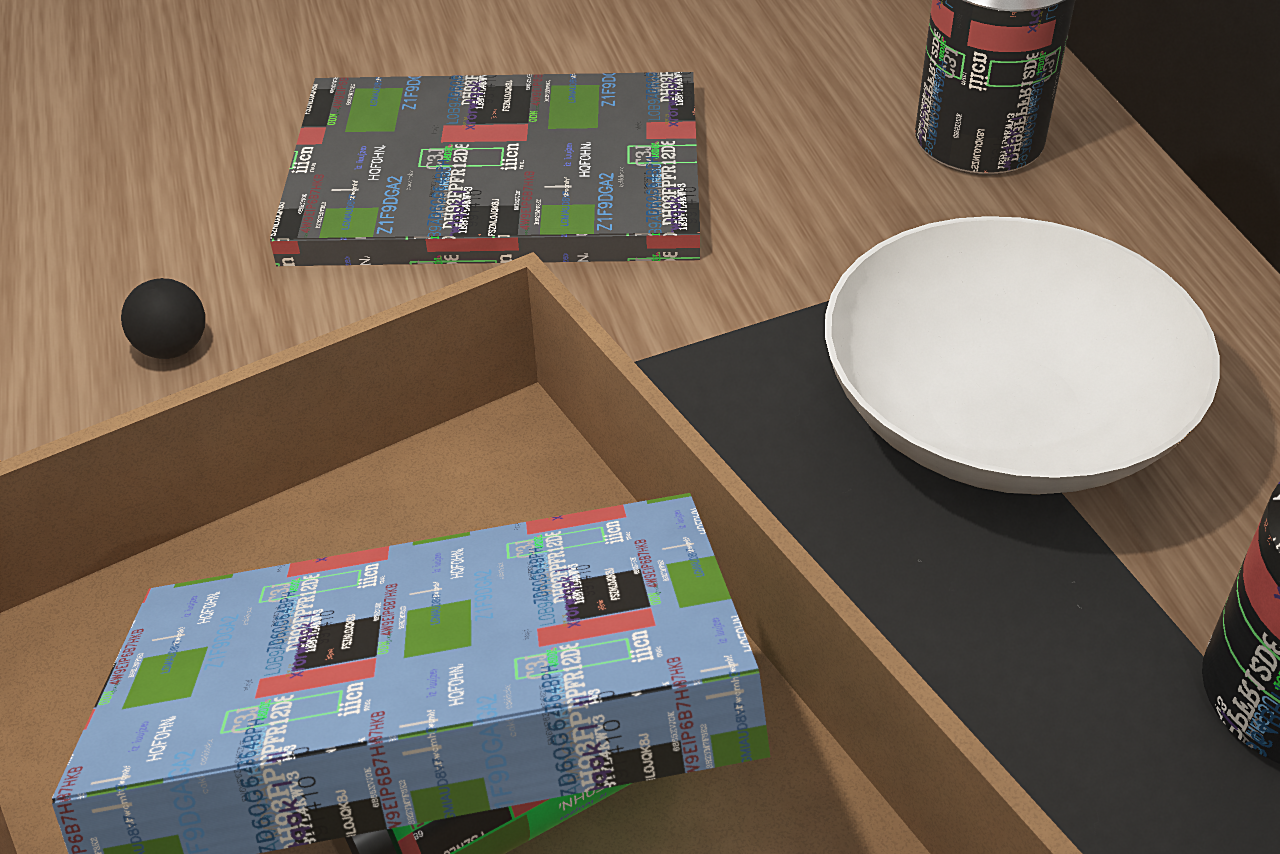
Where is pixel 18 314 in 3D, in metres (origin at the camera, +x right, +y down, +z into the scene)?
(-0.322, -0.058, 0.771)

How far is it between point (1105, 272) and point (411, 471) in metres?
0.347

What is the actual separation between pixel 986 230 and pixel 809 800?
0.314 metres

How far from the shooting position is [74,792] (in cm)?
41.8

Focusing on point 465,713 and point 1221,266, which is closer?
point 465,713

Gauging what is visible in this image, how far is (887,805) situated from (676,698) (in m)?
0.167

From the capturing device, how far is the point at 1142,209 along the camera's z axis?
0.814 m

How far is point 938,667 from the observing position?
60.5cm

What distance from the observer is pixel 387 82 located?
88.5 cm

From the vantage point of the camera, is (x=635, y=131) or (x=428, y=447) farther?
(x=635, y=131)

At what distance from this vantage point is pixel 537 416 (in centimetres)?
70.6

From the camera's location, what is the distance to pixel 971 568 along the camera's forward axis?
0.640m

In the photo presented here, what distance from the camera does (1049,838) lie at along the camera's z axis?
468 mm

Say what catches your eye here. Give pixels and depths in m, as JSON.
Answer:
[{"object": "book", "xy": [416, 686], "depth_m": 0.448}, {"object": "ball", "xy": [163, 318], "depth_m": 0.717}]

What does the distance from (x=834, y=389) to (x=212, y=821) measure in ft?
1.275

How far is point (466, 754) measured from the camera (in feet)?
1.398

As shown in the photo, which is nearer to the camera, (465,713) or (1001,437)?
(465,713)

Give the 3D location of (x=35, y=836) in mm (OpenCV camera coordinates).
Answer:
(-226, 153, 556)
